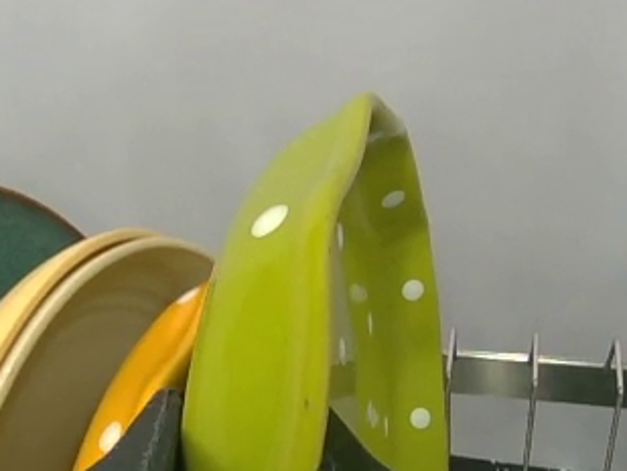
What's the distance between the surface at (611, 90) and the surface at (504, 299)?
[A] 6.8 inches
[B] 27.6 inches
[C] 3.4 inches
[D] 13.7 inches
[A]
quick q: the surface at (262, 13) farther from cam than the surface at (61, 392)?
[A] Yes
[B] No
[A]
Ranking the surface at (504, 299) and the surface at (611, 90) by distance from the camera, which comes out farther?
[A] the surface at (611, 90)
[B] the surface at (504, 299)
[B]
